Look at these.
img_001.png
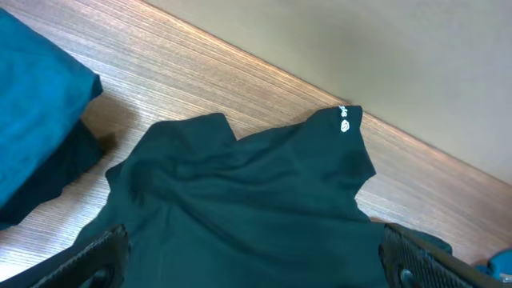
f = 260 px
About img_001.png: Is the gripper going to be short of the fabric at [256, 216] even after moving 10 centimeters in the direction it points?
Yes.
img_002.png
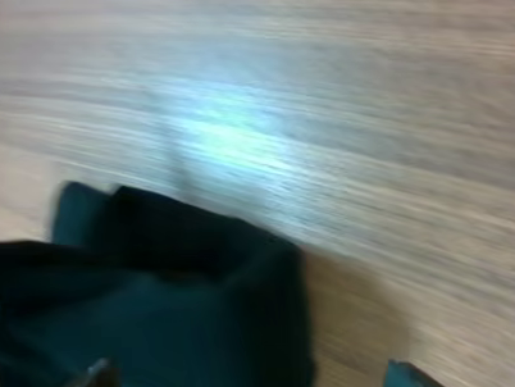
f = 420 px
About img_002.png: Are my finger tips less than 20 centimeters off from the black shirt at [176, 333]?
Yes.
